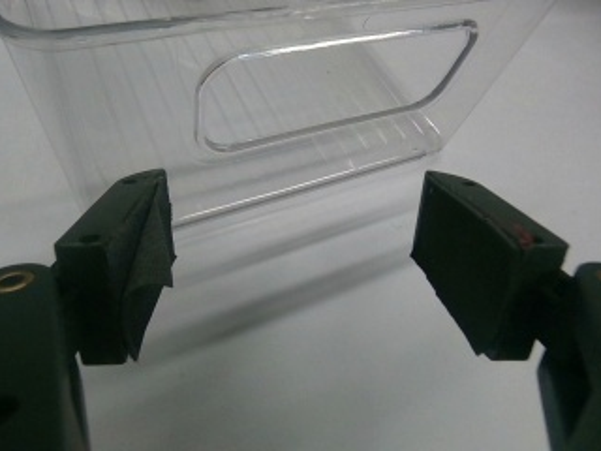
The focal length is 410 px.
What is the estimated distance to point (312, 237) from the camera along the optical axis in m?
0.16

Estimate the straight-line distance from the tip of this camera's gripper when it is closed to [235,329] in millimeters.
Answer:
50

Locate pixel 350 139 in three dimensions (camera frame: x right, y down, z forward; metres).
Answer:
(0.022, -0.038, 0.182)

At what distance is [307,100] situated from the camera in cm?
18.9

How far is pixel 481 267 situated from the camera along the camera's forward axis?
0.09 meters

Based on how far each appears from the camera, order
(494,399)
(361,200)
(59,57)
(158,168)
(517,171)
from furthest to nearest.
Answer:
(517,171), (361,200), (494,399), (158,168), (59,57)

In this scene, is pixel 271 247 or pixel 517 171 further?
pixel 517 171

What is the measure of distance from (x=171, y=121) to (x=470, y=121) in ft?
0.53

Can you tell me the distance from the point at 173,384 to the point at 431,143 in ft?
0.49

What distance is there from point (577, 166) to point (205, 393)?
0.20m

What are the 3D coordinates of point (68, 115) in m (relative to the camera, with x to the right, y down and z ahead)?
(-0.050, -0.023, 0.084)

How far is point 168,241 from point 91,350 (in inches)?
1.35

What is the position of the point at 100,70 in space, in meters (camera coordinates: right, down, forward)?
(-0.039, -0.030, 0.077)

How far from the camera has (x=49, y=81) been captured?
7.5cm

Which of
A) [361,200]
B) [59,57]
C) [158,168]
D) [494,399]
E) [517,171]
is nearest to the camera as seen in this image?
[59,57]

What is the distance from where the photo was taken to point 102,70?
77mm

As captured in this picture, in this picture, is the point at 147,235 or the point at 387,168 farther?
the point at 387,168

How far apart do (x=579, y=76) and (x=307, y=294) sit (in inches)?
8.92

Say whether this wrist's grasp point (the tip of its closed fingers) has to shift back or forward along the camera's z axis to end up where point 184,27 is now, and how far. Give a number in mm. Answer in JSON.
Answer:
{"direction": "back", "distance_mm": 33}

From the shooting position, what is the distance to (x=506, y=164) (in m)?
0.20

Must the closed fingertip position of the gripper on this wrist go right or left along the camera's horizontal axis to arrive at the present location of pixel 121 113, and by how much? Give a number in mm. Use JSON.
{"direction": "left", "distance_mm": 38}

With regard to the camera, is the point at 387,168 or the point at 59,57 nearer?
the point at 59,57

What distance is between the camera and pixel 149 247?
0.291 feet

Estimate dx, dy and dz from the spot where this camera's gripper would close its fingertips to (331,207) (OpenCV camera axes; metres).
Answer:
(0.014, -0.003, 0.057)

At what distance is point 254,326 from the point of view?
0.13 metres

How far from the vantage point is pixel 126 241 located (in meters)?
0.08
